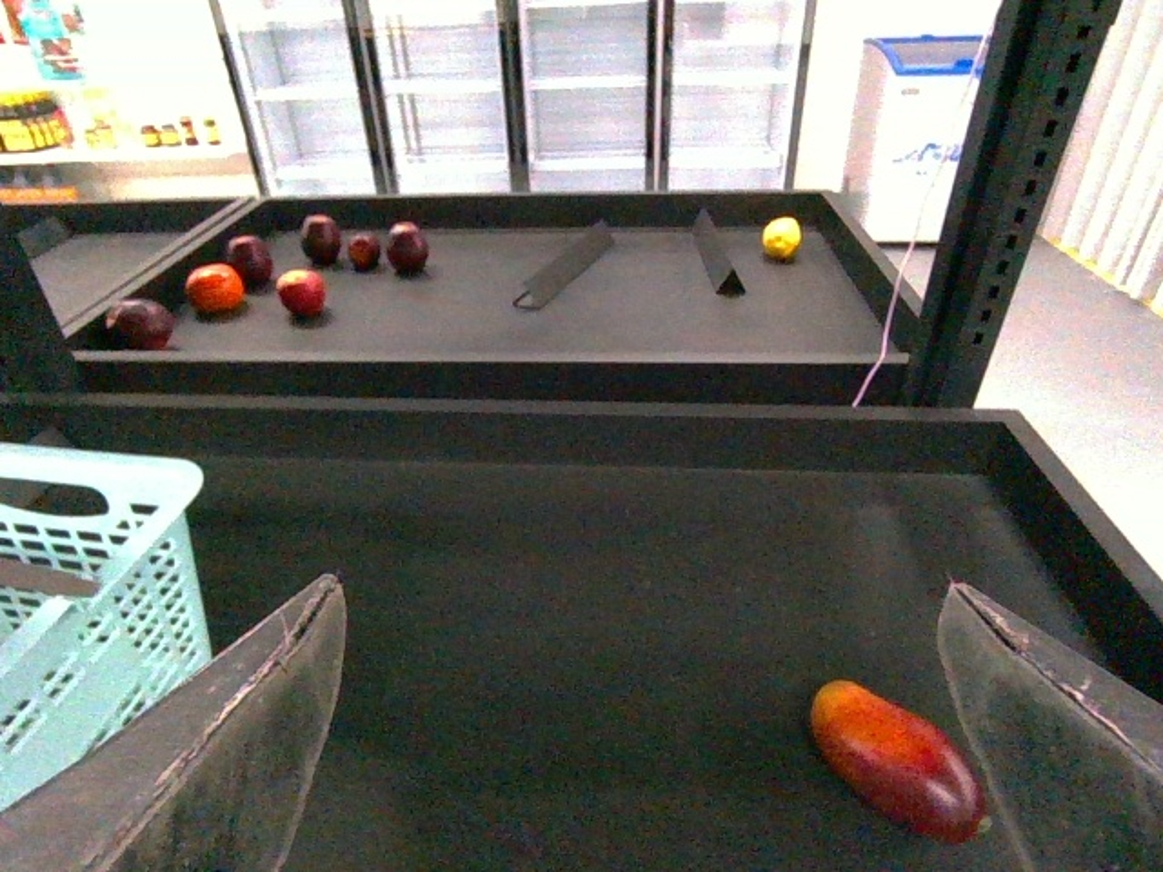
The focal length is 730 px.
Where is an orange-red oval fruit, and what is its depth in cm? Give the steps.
Pixel: (894, 756)
Endpoints: (868, 804), (925, 720)
Apparent size = sqrt((925 - 868)^2 + (804 - 720)^2) = 102 px
True size: about 6.8 cm
Depth = focal length * true size / apparent size = 730 * 6.8 / 102 = 48.7 cm
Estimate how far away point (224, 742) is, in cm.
7.0
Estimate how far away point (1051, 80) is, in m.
0.61
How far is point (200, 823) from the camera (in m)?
0.07
